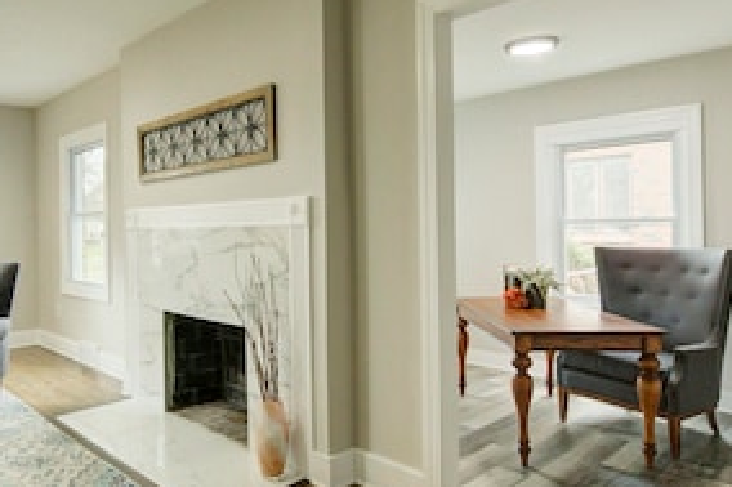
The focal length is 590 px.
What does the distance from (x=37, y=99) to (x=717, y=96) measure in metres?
5.47

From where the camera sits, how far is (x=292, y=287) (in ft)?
9.01

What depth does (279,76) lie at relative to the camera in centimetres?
278

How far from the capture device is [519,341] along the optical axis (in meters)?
3.06

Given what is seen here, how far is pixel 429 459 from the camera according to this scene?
250 centimetres

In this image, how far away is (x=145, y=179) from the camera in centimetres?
363

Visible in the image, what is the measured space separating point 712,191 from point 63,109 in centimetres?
520

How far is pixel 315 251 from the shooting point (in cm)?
267

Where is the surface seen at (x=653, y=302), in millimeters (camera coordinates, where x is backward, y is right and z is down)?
(-4007, 1689, 354)

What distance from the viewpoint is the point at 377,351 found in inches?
106

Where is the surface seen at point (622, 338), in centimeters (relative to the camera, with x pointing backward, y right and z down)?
(-309, 117, 45)

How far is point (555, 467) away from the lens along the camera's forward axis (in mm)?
3127

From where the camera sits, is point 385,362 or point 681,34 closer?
point 385,362

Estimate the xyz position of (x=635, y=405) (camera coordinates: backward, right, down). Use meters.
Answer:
(-3.35, 1.32, 0.83)

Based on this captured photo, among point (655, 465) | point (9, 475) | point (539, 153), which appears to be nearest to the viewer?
point (9, 475)

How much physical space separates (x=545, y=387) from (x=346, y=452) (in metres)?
2.35

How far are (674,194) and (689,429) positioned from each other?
1588 millimetres

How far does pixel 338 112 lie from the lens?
2.66m

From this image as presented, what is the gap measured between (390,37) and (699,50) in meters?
2.67

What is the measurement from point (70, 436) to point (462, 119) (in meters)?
4.03

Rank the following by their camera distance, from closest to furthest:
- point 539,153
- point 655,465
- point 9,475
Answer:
point 9,475 → point 655,465 → point 539,153

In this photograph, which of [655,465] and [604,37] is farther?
[604,37]
